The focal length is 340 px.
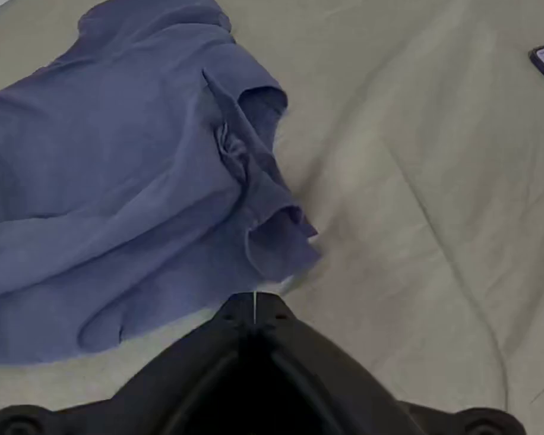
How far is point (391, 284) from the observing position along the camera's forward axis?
0.182 meters

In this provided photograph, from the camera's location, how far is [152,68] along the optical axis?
0.281m

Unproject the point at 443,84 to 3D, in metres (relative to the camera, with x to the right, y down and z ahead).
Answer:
(0.140, -0.101, 0.235)

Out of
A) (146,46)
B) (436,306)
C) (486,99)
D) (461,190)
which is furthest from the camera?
(146,46)

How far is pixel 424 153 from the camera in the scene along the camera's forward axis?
21.3cm

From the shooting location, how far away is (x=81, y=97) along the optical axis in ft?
0.911

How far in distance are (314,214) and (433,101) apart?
0.427 feet

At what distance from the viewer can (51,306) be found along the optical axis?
18.7 centimetres

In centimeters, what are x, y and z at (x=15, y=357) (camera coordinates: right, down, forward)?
(-17.2, 10.7, 17.9)

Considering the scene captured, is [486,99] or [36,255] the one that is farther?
[486,99]

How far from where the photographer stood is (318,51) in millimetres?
271

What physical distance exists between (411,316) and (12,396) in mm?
267

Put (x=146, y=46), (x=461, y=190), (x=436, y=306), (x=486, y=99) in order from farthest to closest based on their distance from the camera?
(x=146, y=46)
(x=486, y=99)
(x=461, y=190)
(x=436, y=306)

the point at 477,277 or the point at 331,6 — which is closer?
the point at 477,277

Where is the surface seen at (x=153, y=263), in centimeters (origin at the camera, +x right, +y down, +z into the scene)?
(-6.9, 2.9, 19.2)

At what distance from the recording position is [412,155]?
21.4 centimetres

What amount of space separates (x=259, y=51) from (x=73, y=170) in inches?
7.69

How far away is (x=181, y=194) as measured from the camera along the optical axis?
188 mm

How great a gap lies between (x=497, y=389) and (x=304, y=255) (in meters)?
0.136

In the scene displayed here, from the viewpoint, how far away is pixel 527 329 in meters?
0.154

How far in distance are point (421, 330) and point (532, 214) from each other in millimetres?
107

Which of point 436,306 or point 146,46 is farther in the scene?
point 146,46

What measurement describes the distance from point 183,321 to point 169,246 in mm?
44
